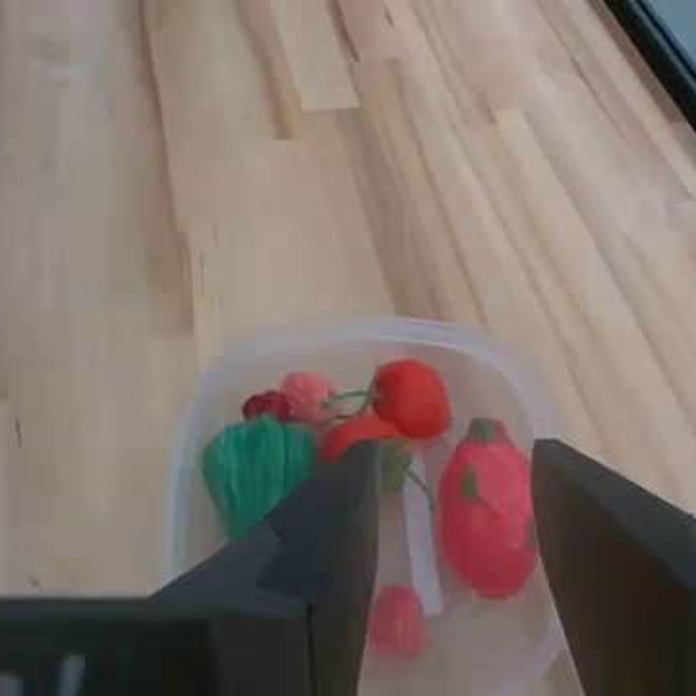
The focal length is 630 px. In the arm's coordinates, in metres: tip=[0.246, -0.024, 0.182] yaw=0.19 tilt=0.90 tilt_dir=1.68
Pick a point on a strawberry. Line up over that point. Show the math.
Strawberry: pixel (399, 619)
Going straight down, the gripper lands at: (391, 612)
Error right in the picture ≈ 0.004 m
Error up in the picture ≈ -0.003 m
Picture right, in the arm's axes = (cos(yaw), sin(yaw)) = (cos(0.19), sin(0.19)) = (0.982, 0.189)
Picture up, in the arm's axes = (-sin(yaw), cos(yaw)) = (-0.189, 0.982)
Move = error right * picture right + error up * picture up = 0.004 * (0.982, 0.189) + (-0.003) * (-0.189, 0.982) = (0.004, -0.002) m
New position = tip + move = (0.246, -0.024) + (0.004, -0.002) = (0.250, -0.026) m
Distance to move = sqrt(0.004^2 + (-0.002)^2) = 0.004 m
Lined up before the move (within 0.02 m)? 0.004 < 0.02, so yes
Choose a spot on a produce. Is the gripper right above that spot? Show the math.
Produce: pixel (258, 457)
Going straight down, the gripper lands at: (391, 612)
Error right in the picture ≈ -0.058 m
Error up in the picture ≈ 0.057 m
Picture right, in the arm's axes = (cos(yaw), sin(yaw)) = (cos(0.19), sin(0.19)) = (0.982, 0.189)
Picture up, in the arm's axes = (-sin(yaw), cos(yaw)) = (-0.189, 0.982)
Move = error right * picture right + error up * picture up = -0.058 * (0.982, 0.189) + 0.057 * (-0.189, 0.982) = (-0.068, 0.045) m
New position = tip + move = (0.246, -0.024) + (-0.068, 0.045) = (0.178, 0.021) m
Distance to move = sqrt((-0.068)^2 + 0.045^2) = 0.082 m
Lined up (within 0.02 m)? 0.082 >= 0.02, so no
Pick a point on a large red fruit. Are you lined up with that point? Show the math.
Large red fruit: pixel (490, 548)
Going straight down, the gripper lands at: (391, 612)
Error right in the picture ≈ 0.040 m
Error up in the picture ≈ 0.022 m
Picture right, in the arm's axes = (cos(yaw), sin(yaw)) = (cos(0.19), sin(0.19)) = (0.982, 0.189)
Picture up, in the arm's axes = (-sin(yaw), cos(yaw)) = (-0.189, 0.982)
Move = error right * picture right + error up * picture up = 0.040 * (0.982, 0.189) + 0.022 * (-0.189, 0.982) = (0.035, 0.029) m
New position = tip + move = (0.246, -0.024) + (0.035, 0.029) = (0.281, 0.005) m
Distance to move = sqrt(0.035^2 + 0.029^2) = 0.045 m
Lined up (within 0.02 m)? 0.045 >= 0.02, so no
